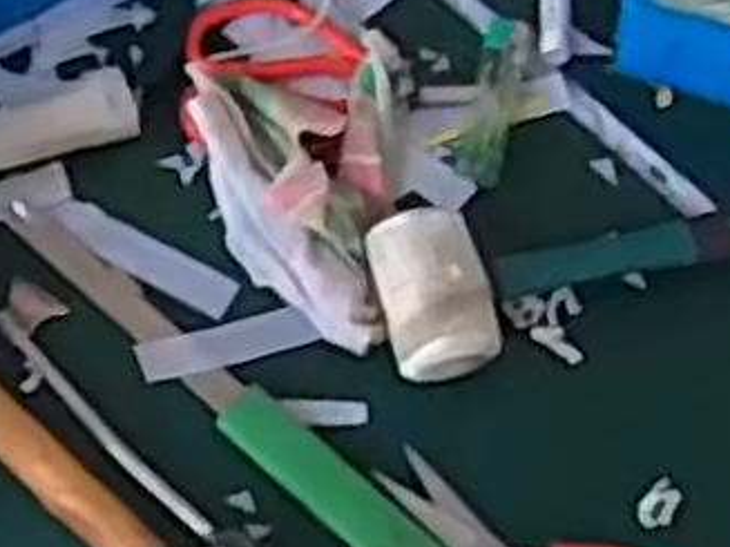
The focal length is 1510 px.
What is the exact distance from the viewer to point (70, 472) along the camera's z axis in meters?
0.64

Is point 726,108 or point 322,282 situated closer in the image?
point 322,282

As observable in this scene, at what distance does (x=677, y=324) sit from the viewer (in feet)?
2.35

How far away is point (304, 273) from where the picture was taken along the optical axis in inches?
26.93

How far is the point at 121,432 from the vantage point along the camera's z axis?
67.1cm

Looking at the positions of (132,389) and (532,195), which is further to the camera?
(532,195)

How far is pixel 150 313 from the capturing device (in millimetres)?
695

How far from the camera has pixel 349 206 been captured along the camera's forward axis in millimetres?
699

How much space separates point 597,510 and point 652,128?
0.20m

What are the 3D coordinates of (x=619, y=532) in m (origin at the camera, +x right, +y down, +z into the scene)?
(0.110, 0.113, 0.671)

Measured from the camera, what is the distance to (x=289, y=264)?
0.69 meters

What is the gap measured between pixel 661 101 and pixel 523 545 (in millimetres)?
238

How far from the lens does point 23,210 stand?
2.340 feet

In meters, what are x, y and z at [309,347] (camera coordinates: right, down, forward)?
(-0.026, 0.033, 0.687)

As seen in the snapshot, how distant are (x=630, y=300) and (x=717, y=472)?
0.293ft

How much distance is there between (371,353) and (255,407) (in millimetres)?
59

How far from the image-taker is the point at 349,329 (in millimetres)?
676

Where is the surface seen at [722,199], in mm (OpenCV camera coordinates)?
(173, -36, 751)

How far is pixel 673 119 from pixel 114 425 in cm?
31.2
